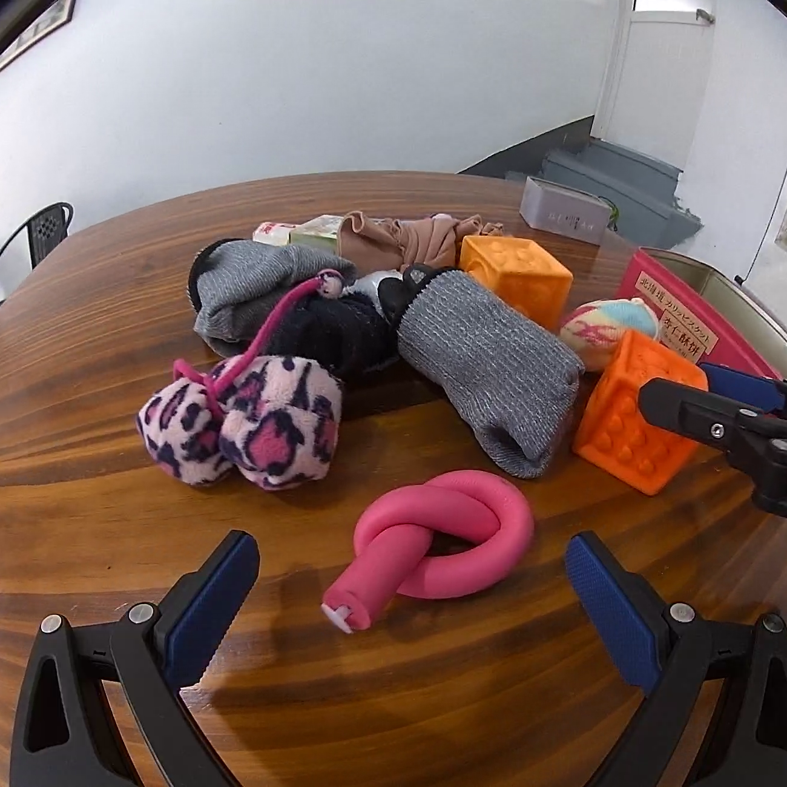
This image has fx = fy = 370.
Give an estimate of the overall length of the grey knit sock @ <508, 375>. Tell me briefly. Approximately 3.3 inches.
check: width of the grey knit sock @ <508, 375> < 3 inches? yes
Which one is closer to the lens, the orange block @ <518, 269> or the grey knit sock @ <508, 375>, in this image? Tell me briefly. That's the grey knit sock.
